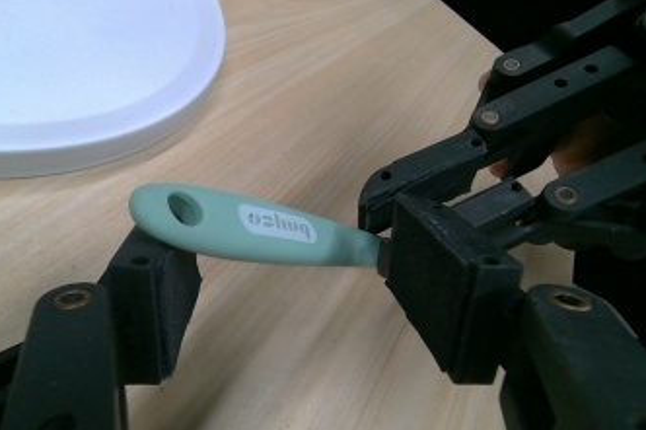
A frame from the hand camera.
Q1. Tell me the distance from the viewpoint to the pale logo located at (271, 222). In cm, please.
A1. I'd estimate 8.2 cm.

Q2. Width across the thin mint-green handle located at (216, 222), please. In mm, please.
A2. roughly 12 mm

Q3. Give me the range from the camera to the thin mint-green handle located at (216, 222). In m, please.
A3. It's roughly 0.072 m from the lens.

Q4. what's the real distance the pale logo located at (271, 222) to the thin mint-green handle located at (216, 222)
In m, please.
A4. Best guess: 0.013 m.

